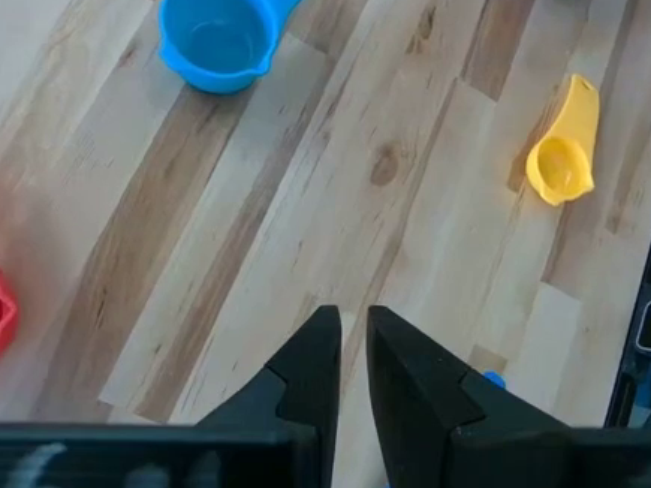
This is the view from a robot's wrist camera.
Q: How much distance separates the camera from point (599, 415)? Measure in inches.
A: 15.6
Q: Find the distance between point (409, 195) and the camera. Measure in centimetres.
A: 37.1
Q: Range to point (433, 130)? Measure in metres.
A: 0.384
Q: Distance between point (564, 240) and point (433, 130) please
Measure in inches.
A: 5.8
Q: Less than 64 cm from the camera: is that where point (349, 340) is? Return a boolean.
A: True
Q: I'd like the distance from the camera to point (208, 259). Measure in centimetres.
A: 32.0
